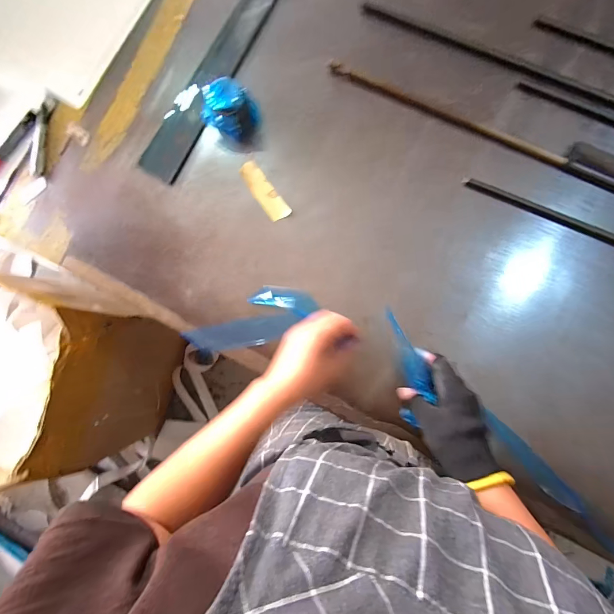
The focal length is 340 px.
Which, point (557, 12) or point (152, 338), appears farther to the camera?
point (152, 338)

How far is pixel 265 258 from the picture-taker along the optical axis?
0.519 metres

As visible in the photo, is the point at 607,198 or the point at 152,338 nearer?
the point at 607,198

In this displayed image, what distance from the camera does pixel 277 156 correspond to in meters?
0.523

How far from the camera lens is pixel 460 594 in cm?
18.7

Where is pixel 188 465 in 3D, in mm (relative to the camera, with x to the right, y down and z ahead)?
(-117, 157, 338)

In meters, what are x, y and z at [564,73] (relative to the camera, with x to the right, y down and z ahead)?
(0.378, -0.344, 0.502)

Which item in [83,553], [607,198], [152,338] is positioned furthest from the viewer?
[152,338]

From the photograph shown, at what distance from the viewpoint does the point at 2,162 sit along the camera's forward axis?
0.555m

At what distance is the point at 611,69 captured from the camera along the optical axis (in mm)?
501

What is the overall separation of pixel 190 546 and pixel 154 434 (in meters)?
1.149

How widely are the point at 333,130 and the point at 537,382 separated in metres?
0.465

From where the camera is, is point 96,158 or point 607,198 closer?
point 607,198

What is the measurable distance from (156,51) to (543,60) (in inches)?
23.86

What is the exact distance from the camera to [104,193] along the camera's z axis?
0.537m

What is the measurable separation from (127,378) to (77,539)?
814 millimetres

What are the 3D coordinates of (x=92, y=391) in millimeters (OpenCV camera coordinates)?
(-513, 202, 818)

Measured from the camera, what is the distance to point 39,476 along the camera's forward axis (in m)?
0.758

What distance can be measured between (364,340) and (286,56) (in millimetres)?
451

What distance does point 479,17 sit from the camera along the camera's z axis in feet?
1.684

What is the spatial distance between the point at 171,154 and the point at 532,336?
0.606 m

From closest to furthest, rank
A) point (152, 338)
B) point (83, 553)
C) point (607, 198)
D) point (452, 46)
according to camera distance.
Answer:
1. point (83, 553)
2. point (607, 198)
3. point (452, 46)
4. point (152, 338)

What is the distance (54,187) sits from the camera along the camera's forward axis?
547 mm
